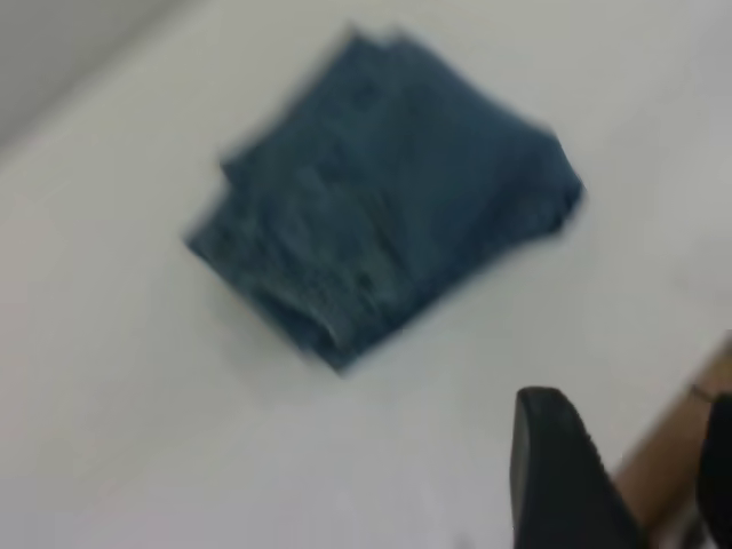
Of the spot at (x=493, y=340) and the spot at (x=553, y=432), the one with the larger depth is the spot at (x=493, y=340).
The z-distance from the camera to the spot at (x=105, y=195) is 24.7 inches.
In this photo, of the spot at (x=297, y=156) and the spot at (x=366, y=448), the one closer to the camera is the spot at (x=366, y=448).
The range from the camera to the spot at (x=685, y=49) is 25.3 inches.
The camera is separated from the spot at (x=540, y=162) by 22.9 inches.
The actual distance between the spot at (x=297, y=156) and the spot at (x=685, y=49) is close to 14.3 inches.
